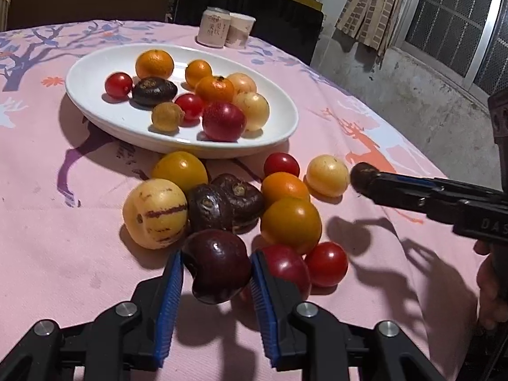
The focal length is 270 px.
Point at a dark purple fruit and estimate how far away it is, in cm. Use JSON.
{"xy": [218, 264], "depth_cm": 10.7}
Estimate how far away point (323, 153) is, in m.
0.300
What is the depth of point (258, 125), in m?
0.264
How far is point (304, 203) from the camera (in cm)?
16.5
